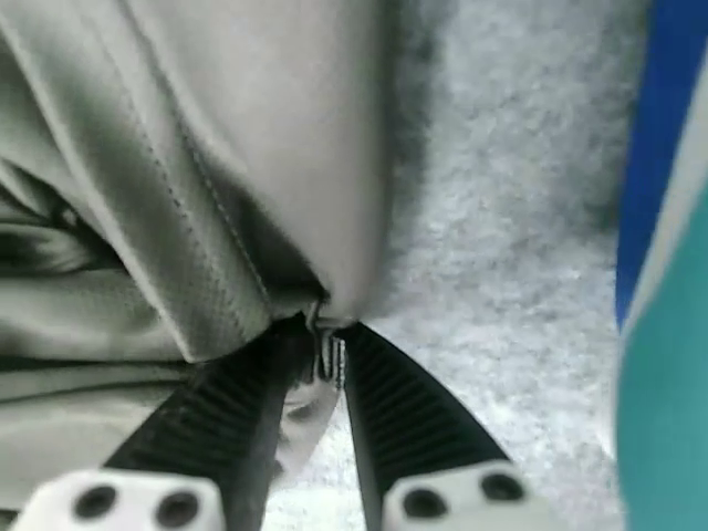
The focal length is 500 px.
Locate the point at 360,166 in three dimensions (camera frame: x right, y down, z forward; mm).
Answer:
(2, -17, 95)

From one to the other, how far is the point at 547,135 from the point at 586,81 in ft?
0.033

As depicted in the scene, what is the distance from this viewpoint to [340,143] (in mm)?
92

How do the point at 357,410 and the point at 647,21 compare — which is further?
the point at 357,410

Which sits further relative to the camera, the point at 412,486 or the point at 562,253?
the point at 562,253

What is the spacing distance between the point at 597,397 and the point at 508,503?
0.259 ft

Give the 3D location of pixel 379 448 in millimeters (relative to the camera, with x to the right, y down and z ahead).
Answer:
(6, 33, 88)

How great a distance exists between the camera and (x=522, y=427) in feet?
0.496

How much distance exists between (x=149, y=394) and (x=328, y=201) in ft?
0.257

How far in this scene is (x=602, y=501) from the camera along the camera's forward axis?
18.2cm

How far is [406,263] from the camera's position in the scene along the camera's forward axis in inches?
4.37

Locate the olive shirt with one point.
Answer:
[256,166]

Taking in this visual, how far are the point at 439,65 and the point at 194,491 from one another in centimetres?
7.5

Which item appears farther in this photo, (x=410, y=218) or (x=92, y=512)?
(x=410, y=218)

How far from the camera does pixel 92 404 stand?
0.456 feet

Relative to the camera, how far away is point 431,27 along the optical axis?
7.6 cm

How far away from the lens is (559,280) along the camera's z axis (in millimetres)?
108

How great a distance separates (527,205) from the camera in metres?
0.095
